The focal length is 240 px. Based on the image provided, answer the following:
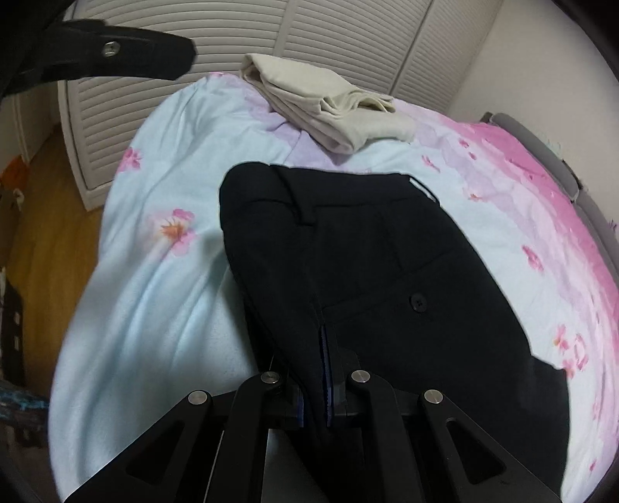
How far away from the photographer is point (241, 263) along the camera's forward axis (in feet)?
0.357

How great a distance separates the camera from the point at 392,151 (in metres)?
0.330

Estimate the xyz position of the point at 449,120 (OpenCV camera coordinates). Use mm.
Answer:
(623, -661, 798)

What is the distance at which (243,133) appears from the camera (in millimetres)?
247

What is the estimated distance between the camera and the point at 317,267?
13.3cm

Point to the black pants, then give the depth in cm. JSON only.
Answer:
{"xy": [387, 271], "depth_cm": 15.9}

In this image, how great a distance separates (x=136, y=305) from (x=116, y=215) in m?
0.153

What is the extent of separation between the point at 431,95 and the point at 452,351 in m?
2.144

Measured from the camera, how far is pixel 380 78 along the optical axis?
1113 mm

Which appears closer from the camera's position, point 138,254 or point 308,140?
point 138,254

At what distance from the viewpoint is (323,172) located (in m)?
0.175

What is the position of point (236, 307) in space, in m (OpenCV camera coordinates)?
(-0.041, 0.023, 0.125)

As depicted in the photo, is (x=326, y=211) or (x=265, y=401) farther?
(x=326, y=211)

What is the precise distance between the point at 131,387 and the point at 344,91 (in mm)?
475

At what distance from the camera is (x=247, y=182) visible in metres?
0.126

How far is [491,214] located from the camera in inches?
12.93

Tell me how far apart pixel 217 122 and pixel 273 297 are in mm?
264

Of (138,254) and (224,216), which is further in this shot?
(138,254)
